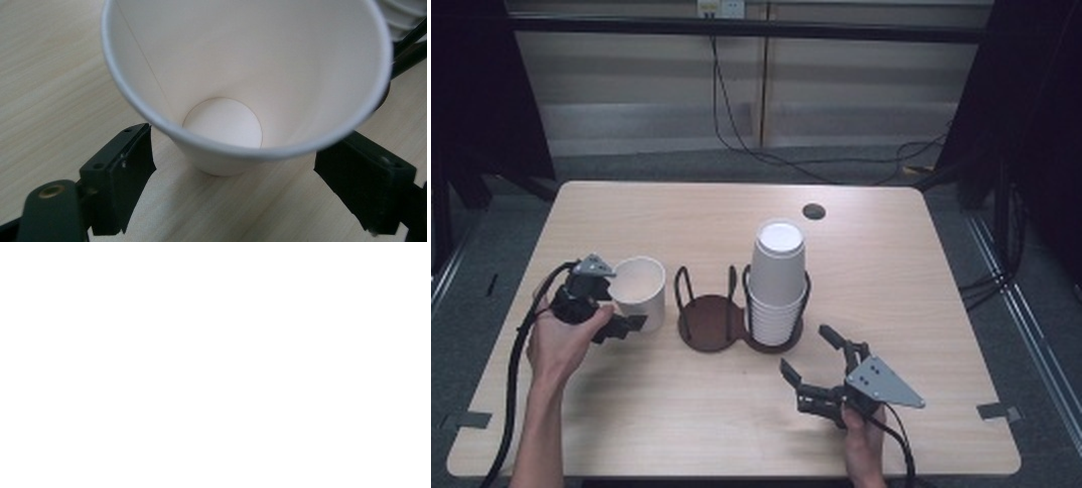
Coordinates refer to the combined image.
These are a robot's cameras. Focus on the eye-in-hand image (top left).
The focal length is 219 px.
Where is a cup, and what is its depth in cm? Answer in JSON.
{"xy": [247, 75], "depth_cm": 14.2}
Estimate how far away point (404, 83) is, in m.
0.19
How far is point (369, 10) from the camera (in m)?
0.07
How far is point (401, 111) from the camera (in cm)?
18.0
